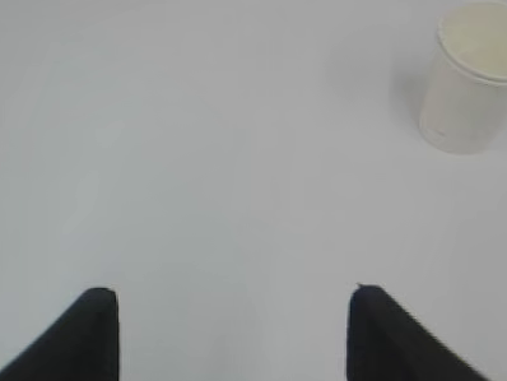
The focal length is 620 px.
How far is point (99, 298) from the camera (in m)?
0.11
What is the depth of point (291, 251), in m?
0.40
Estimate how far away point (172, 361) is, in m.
0.35
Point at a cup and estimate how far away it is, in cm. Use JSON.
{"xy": [493, 46], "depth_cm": 43.0}
